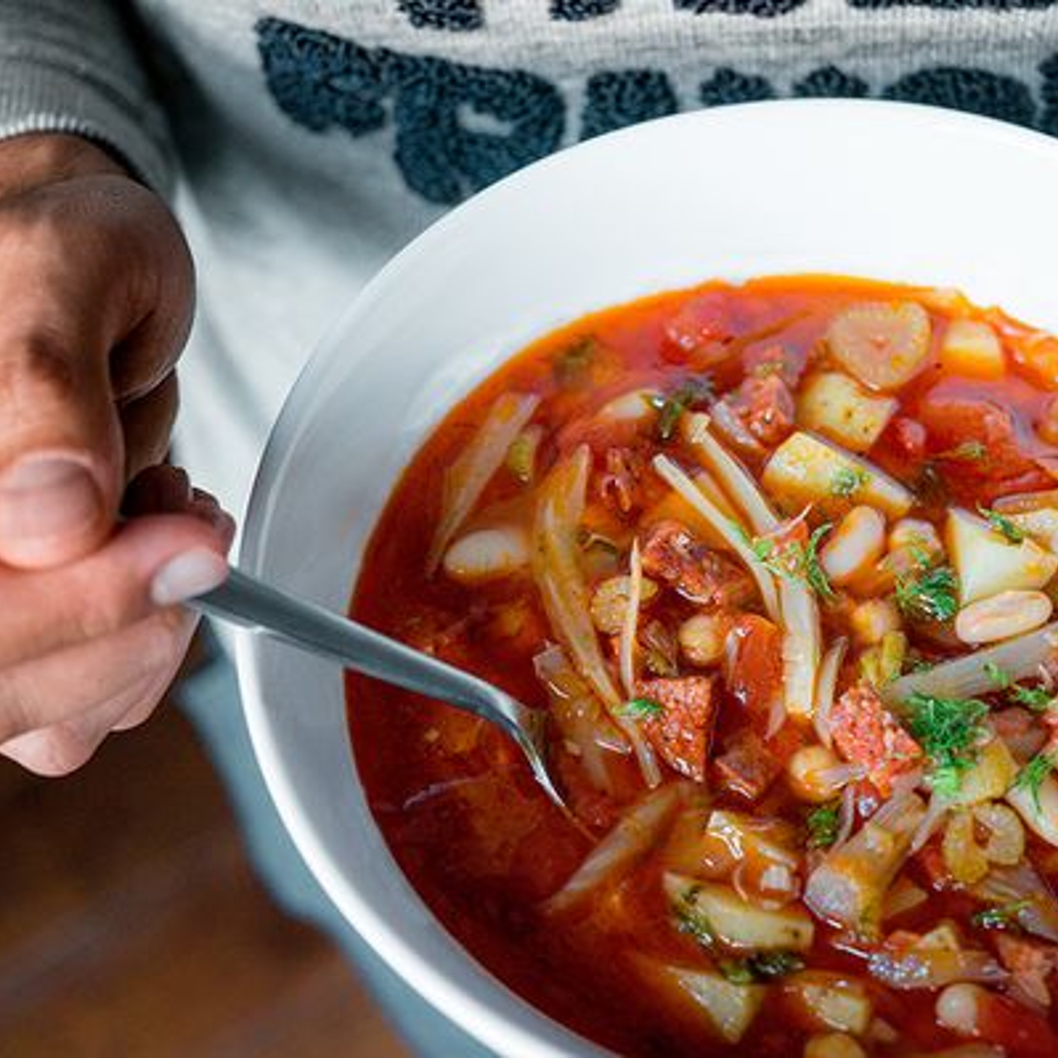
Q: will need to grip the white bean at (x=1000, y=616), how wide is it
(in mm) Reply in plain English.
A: The physical width of the white bean at (x=1000, y=616) comes out to 8 mm.
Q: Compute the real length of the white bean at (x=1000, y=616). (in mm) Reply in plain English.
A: In the real world, the longest dimension of the white bean at (x=1000, y=616) is about 17 mm.
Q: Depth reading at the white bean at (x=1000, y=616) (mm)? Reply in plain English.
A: From the lens, the white bean at (x=1000, y=616) is about 398 mm away.
